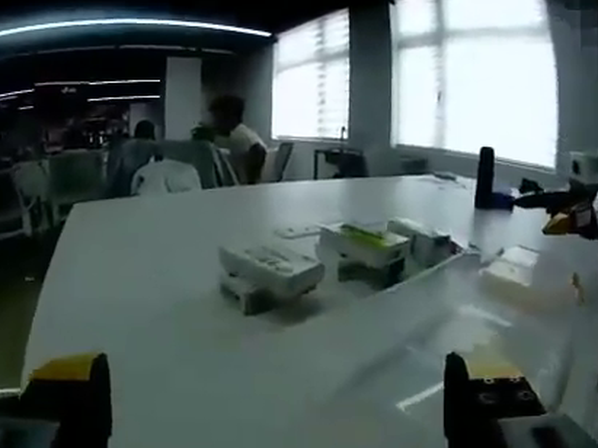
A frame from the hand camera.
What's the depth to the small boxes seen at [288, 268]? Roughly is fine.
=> 34cm
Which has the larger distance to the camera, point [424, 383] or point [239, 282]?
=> point [239, 282]
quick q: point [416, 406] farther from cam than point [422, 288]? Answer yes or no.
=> no
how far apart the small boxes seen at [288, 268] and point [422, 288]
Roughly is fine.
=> 21cm
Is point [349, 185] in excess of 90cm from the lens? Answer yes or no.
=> yes
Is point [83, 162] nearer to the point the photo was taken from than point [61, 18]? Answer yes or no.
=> yes
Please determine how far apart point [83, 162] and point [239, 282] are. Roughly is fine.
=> 223cm
